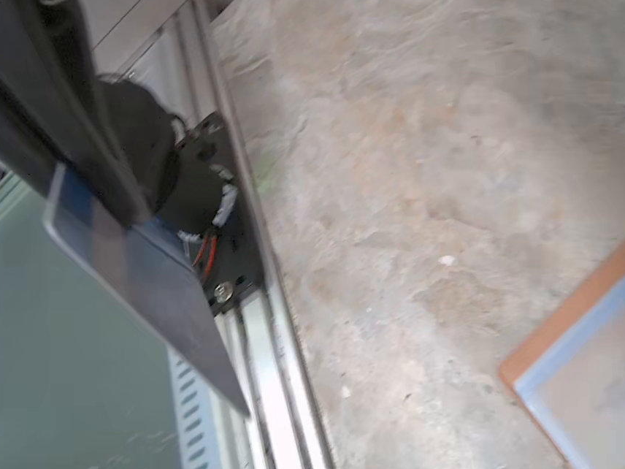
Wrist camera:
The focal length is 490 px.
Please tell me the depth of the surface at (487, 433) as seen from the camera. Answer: About 27.9 cm
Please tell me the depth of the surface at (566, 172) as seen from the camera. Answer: About 29.1 cm
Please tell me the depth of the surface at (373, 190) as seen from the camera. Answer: About 38.3 cm
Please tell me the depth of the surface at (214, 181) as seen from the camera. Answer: About 45.7 cm
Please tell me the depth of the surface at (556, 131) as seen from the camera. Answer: About 30.3 cm
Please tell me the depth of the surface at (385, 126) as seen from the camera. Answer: About 39.4 cm
